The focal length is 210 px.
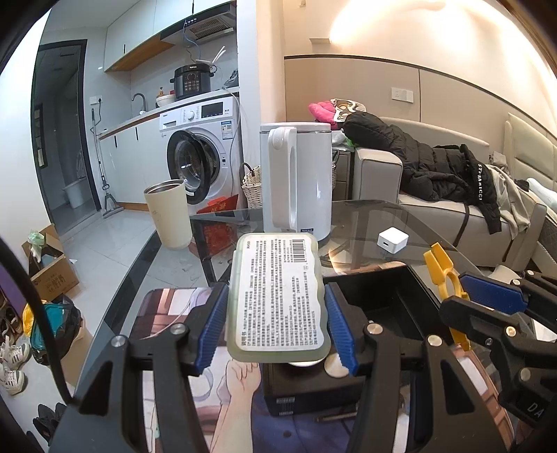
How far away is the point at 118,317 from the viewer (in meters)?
0.241

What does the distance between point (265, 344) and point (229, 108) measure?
1.221 meters

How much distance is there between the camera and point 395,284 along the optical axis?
228mm

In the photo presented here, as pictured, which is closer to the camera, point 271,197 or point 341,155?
point 271,197

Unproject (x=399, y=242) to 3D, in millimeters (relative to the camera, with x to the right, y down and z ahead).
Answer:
(229, 19, 357)

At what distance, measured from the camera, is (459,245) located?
0.783 m

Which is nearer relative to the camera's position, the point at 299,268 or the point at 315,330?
the point at 315,330

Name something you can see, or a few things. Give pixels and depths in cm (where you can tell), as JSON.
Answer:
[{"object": "printed mat", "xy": [164, 307], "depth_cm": 26.6}, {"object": "sofa", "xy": [379, 171], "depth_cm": 77.6}, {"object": "flat pale-green case", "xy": [279, 296], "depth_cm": 10.7}, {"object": "white kettle", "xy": [296, 181]}, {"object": "glass table", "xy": [366, 213]}, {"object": "white charger cube", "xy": [392, 240], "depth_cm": 36.0}]

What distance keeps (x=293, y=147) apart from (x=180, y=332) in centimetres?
29.3

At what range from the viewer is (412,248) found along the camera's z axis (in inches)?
14.65

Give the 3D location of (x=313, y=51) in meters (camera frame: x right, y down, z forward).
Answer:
(0.268, -1.357, 1.164)

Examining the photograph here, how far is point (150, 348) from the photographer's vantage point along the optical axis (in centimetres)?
6.3

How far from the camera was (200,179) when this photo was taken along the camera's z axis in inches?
49.49

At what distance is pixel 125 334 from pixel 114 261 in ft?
4.074

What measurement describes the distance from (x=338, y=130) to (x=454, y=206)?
76.3 centimetres

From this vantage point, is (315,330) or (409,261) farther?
(409,261)

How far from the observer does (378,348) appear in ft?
0.211

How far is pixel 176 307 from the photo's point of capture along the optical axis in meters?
0.268
